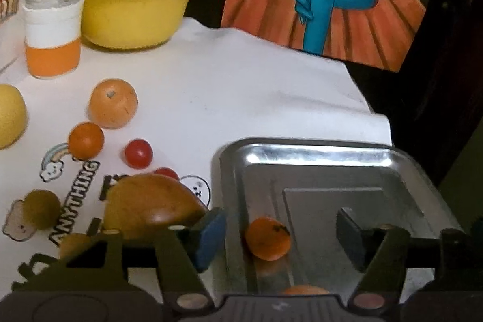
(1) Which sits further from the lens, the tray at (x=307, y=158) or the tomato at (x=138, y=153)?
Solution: The tray
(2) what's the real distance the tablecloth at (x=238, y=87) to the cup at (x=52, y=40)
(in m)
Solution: 0.247 m
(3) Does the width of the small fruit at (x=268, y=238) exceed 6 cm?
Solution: Nope
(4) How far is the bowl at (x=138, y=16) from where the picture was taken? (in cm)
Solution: 34.0 cm
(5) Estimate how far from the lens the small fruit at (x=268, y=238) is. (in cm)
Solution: 18.4 cm
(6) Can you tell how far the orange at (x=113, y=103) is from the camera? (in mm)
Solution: 238 mm
